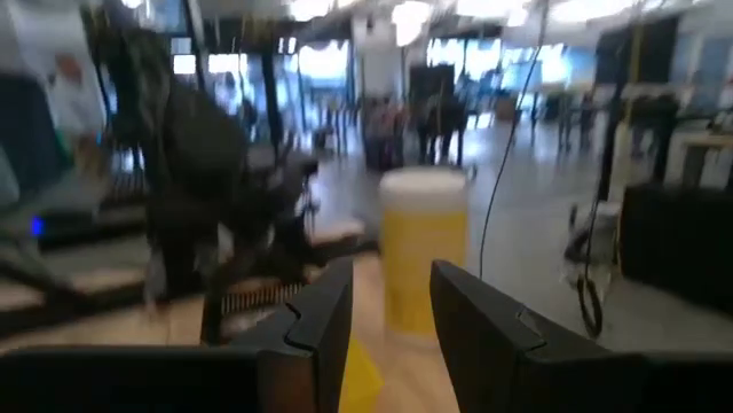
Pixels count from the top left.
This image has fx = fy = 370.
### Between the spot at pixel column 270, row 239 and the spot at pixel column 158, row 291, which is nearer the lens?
spot at pixel column 270, row 239

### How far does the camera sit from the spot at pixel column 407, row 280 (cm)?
45.4

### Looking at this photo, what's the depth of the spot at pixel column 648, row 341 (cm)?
173.3

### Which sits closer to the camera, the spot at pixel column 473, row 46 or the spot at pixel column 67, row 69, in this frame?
spot at pixel column 67, row 69

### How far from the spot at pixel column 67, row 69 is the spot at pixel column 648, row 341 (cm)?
499.7

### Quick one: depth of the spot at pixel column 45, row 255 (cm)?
78.3

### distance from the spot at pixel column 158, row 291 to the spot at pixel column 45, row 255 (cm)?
37.1

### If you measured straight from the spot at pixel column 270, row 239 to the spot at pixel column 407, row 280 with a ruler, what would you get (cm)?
17.0

